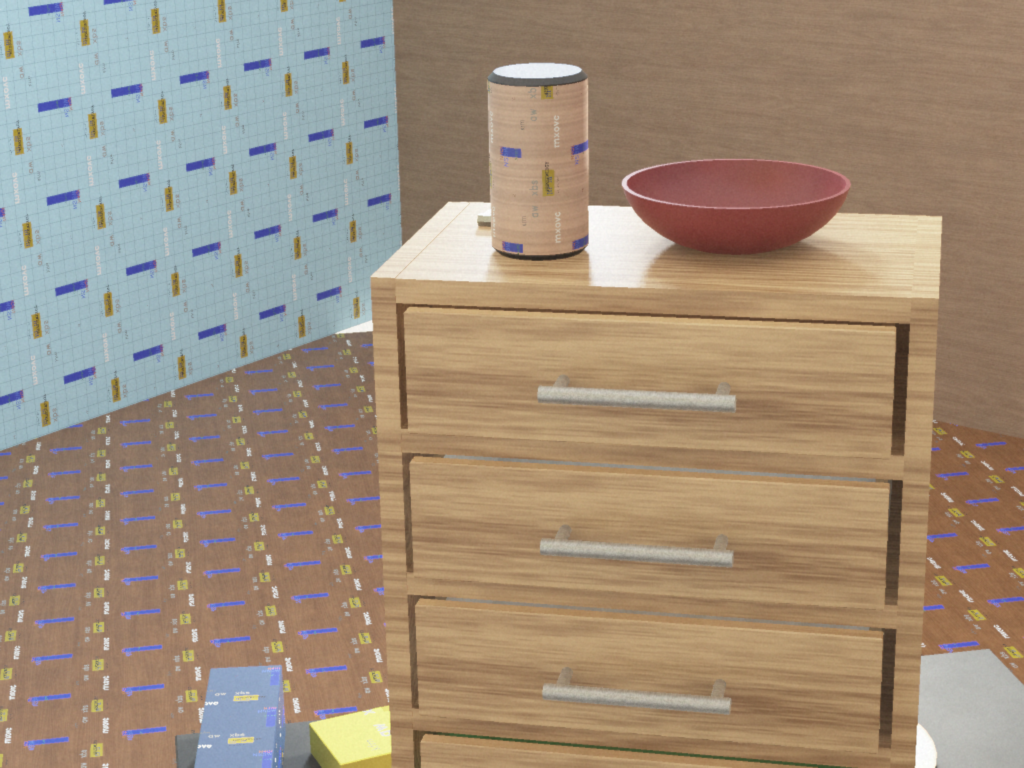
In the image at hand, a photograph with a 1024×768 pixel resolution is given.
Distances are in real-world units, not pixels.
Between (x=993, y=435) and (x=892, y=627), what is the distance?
13.441 ft

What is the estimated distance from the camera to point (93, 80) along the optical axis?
5.33 m

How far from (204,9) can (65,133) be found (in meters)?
0.59

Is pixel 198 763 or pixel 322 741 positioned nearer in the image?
pixel 198 763

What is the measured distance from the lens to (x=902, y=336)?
4.766 feet

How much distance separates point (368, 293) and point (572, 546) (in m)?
5.12

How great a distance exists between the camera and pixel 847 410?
124.4 centimetres

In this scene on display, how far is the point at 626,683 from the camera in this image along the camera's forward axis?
4.383 feet

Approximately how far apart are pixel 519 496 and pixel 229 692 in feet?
1.82

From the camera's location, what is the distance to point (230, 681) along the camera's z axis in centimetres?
178.0

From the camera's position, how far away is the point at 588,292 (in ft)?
4.16

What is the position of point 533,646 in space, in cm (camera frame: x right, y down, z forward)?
(1.4, 17.7, 134.2)

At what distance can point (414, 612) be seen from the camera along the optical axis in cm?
138.4

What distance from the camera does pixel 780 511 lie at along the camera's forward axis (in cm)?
127.5

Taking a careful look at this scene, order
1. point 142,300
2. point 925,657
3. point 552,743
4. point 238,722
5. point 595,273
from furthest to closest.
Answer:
point 142,300 → point 925,657 → point 238,722 → point 552,743 → point 595,273

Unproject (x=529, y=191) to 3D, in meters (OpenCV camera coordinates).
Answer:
(0.011, -0.126, 1.309)

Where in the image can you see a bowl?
(735, 192)

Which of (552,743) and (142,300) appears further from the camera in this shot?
(142,300)
